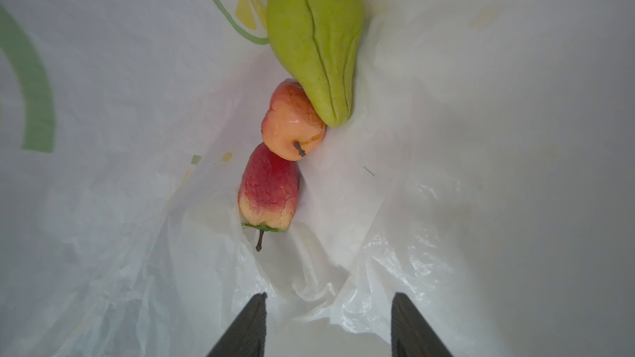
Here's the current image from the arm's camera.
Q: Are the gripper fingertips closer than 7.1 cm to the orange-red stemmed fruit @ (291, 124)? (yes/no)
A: No.
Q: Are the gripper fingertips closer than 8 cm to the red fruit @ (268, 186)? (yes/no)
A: No.
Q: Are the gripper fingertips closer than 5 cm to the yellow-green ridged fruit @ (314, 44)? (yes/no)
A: No.
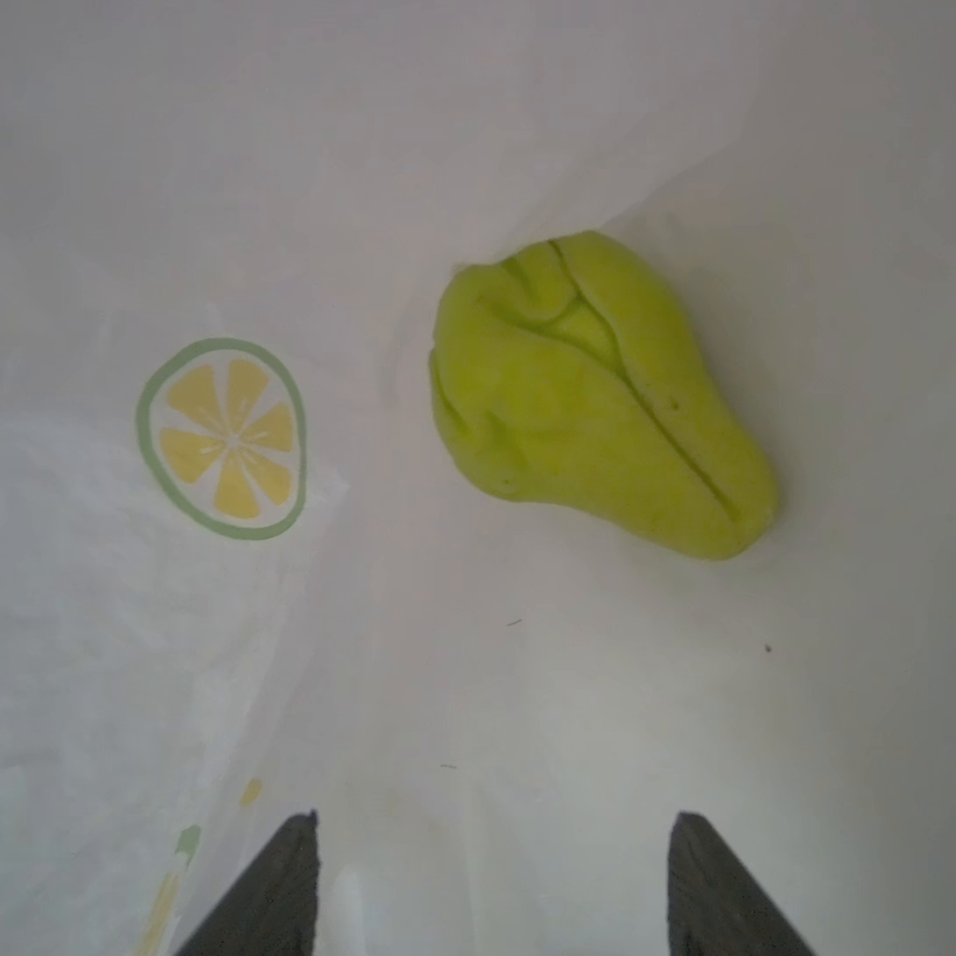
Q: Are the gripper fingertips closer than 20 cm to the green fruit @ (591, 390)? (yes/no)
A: Yes.
